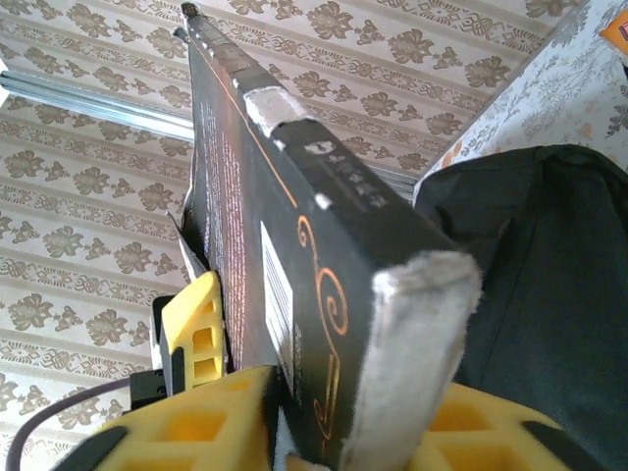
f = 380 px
camera range to the black cover at (295, 265)	0.069 m
est. distance the black cover at (295, 265) to pixel (522, 133)	0.562 m
camera depth of the bag at (549, 285)	0.302 m
extra depth of pixel (162, 187) over pixel (588, 253)	0.553 m
line length the bag at (549, 285) to pixel (591, 336)	0.046 m
pixel (300, 364) camera depth	0.072 m
